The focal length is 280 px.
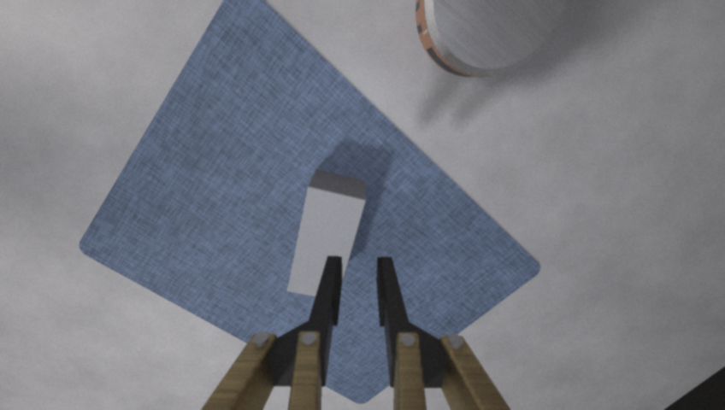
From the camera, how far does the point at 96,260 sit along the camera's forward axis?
0.855ft

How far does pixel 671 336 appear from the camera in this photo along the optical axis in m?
0.32

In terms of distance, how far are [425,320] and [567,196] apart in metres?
0.18

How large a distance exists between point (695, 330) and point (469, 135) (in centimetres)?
35.7

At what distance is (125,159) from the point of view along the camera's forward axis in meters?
0.23

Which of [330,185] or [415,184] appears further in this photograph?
[415,184]

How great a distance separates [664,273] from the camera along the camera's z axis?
0.28m

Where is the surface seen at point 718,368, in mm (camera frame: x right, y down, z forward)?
(429, 197, 343)

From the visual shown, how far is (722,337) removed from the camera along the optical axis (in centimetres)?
32.2

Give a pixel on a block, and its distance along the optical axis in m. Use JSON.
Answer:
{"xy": [326, 228], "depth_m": 0.204}

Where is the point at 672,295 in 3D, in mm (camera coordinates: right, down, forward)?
(323, 95, 296)

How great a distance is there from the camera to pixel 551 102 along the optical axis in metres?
0.22

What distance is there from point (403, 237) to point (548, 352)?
233mm

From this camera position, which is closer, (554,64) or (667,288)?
(554,64)

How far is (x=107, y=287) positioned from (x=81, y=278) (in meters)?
0.02

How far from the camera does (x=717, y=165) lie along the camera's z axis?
241 mm

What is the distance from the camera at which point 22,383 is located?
0.32 meters

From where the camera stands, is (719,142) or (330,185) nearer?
(330,185)
